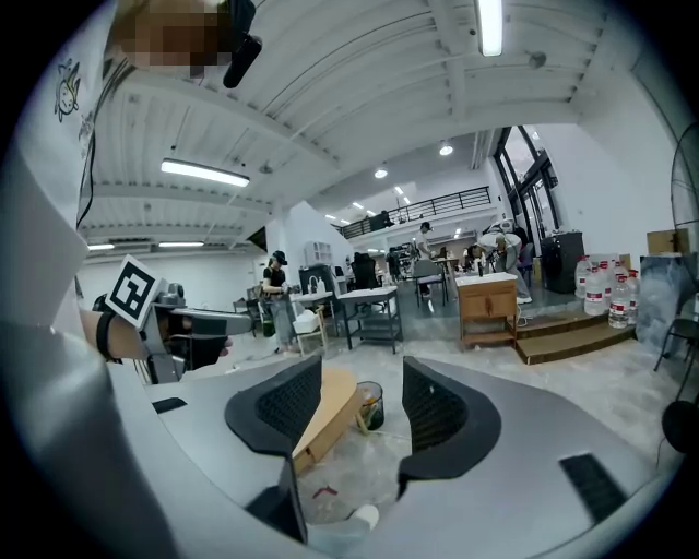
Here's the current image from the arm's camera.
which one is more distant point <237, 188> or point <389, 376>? Point <237, 188> is the farther one.
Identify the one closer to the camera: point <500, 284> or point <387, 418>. Point <387, 418> is closer to the camera.
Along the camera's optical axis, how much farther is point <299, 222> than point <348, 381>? Around 3.68 meters deeper.
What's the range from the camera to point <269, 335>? Looks like 2.21 meters.
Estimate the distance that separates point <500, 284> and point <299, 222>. Somewhere around 4.75 meters.
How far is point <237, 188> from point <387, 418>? About 3.78 meters apart.
